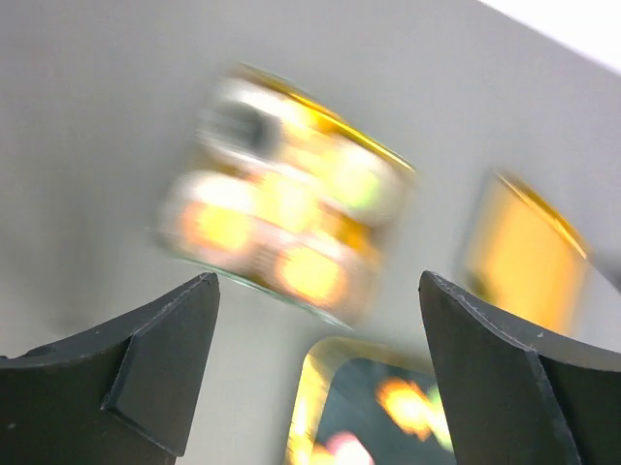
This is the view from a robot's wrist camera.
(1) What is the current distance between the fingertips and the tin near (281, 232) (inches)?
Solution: about 7.6in
